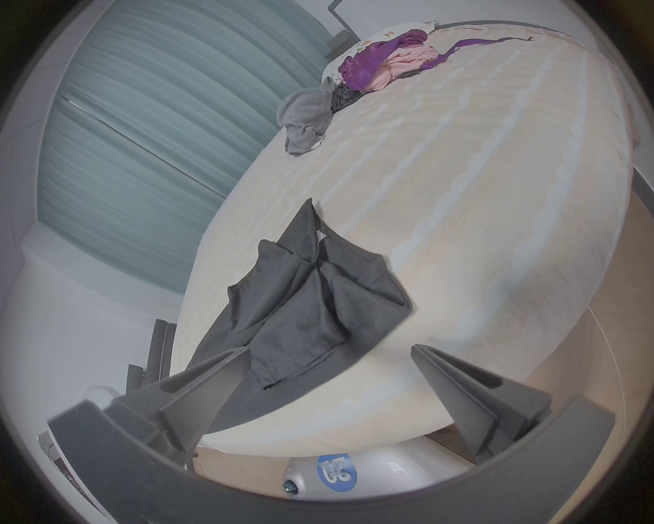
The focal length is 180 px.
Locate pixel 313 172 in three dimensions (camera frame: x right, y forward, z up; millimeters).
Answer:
(-24, 319, 173)

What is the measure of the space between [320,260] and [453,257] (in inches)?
5.17

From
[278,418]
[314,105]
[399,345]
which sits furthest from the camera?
[314,105]

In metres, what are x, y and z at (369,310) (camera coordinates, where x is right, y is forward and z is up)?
(0.034, 0.135, -0.038)

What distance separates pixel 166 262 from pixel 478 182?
8.589ft

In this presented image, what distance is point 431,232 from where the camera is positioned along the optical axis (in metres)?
0.13

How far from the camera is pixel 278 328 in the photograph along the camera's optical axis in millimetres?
189

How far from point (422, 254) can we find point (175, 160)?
1875 millimetres

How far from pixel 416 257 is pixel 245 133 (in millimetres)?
1659

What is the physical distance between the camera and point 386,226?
0.17 meters

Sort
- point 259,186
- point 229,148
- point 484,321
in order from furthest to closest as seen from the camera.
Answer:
point 229,148 > point 259,186 > point 484,321

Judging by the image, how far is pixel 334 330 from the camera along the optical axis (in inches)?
5.39

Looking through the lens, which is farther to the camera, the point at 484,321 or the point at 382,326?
the point at 382,326

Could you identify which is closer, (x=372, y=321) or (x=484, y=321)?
(x=484, y=321)

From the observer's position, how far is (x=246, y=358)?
0.280 ft

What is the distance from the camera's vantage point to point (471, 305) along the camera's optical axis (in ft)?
0.31

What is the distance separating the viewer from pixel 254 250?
0.35 m

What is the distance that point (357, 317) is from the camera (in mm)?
138

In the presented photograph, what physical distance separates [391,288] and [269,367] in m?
0.16

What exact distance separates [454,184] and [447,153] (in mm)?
48

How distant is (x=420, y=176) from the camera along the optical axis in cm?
15.9

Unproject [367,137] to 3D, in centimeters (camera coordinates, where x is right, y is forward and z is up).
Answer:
(6.8, 25.4, 20.9)

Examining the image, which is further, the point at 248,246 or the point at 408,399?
the point at 248,246
